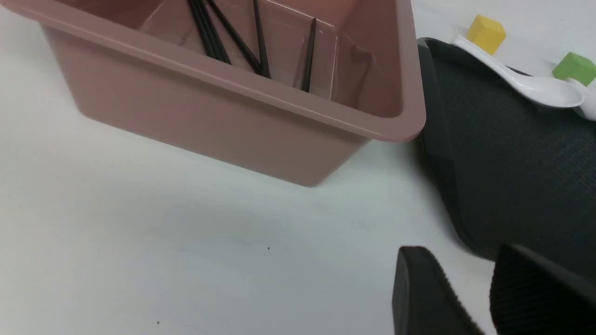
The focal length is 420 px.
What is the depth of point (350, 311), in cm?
24.6
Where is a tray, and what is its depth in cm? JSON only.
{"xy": [512, 163], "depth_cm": 38.8}
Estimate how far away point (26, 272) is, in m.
0.20
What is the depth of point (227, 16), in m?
0.41
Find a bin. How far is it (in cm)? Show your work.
Pixel: (233, 106)
Edges: (71, 93), (422, 93)
Size in the image = 422 - 71 = 351 px
Real size ≈ 20.7 cm
Distance = focal length × real size / size in the image = 420 × 20.7 / 351 = 24.8 cm
